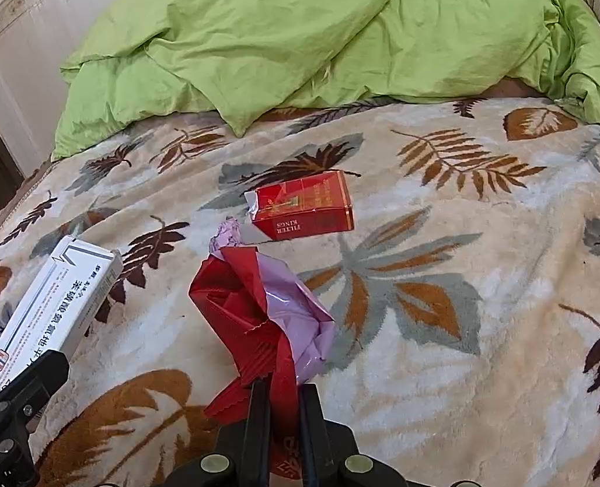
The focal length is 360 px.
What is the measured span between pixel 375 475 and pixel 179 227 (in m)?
0.294

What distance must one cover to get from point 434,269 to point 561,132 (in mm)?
329

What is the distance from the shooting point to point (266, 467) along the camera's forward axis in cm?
6.8

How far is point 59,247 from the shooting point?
187mm

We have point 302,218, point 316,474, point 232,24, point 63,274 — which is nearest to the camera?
point 316,474

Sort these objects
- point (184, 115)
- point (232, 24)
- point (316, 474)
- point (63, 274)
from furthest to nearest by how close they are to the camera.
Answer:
point (184, 115) > point (232, 24) > point (63, 274) > point (316, 474)

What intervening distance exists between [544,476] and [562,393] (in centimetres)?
4.7

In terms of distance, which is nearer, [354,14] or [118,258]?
[118,258]

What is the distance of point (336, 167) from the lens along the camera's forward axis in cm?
35.6

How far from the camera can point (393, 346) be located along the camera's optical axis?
188mm

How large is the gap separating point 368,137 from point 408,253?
20.2 cm

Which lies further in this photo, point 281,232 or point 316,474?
point 281,232

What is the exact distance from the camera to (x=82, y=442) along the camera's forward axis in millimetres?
160

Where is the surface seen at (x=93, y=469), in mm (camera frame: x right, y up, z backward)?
(-115, -122, -146)

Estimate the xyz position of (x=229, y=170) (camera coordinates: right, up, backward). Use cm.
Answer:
(-7.8, 8.3, -39.1)

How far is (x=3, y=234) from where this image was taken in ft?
1.505

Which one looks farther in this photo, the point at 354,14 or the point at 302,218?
the point at 354,14

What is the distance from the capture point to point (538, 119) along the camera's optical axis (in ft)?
1.294

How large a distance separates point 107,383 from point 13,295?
0.197 meters

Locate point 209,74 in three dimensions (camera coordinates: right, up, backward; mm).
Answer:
(-123, 246, -464)

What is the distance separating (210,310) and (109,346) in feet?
0.478

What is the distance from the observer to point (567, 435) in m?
0.119

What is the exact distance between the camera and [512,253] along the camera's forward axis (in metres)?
0.223
